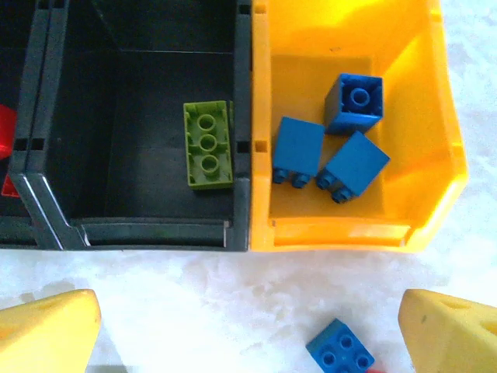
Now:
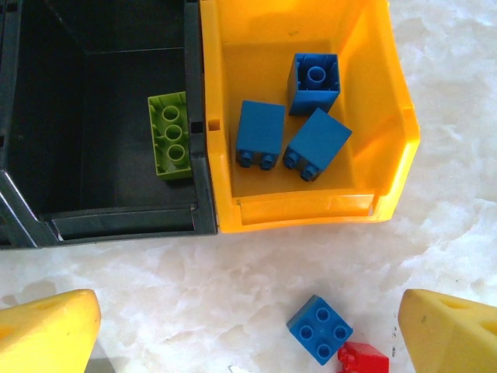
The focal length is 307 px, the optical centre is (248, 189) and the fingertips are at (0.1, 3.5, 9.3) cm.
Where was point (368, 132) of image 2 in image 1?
[407, 161]
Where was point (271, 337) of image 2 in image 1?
[290, 358]
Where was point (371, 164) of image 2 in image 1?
[407, 194]
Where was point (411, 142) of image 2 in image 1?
[458, 181]
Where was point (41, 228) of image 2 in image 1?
[70, 232]
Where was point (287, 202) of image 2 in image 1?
[321, 226]
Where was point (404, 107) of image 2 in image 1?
[454, 143]
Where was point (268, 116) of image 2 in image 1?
[307, 135]
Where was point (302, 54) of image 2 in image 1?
[347, 75]
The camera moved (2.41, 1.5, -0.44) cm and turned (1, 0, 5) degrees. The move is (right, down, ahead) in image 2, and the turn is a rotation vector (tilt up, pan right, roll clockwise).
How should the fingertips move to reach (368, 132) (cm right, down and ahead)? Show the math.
In image 1: (407, 161)
Lens distortion: small
With the camera's turn undone = (407, 161) rotated by (-1, 0, -5) degrees = (404, 153)
Shift in x = 404 − 368 = 36 px
Pixels from centre = 404 − 248 = 156 px
Depth = (focal length × move right − pixels from centre × move ahead) / shift = (307 × 2.41 − 156 × (-0.44)) / 36 = (739.87 − (-68.64)) / 36 = 808.51 / 36 = 22.5 cm
Right of the camera = (x − centre x) × depth / focal length = (368 − 248) × 22.5 / 307 = 8.8 cm
Down from the camera = (y − centre y) × depth / focal length = (132 − 189) × 22.5 / 307 = -4.2 cm
Offset = (right, down, depth) − fingertips = (8.8, -4.2, 22.5) − (0.1, 3.5, 9.3) = (8.7, -7.7, 13.2) cm
Between the fingers? no
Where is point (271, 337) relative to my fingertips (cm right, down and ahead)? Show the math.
In image 1: (290, 358)
Lens distortion: small
With the camera's turn undone = (290, 358) rotated by (-1, 0, -5) degrees = (305, 361)
Shift in x = 305 − 271 = 34 px
Pixels from centre = 305 − 248 = 57 px
Depth = (focal length × move right − pixels from centre × move ahead) / shift = (307 × 2.41 − 57 × (-0.44)) / 34 = (739.87 − (-25.08)) / 34 = 764.95 / 34 = 22.5 cm
Right of the camera = (x − centre x) × depth / focal length = (271 − 248) × 22.5 / 307 = 1.7 cm
Down from the camera = (y − centre y) × depth / focal length = (337 − 189) × 22.5 / 307 = 10.8 cm
Offset = (right, down, depth) − fingertips = (1.7, 10.8, 22.5) − (0.1, 3.5, 9.3) = (1.6, 7.3, 13.2) cm
Between the fingers? no
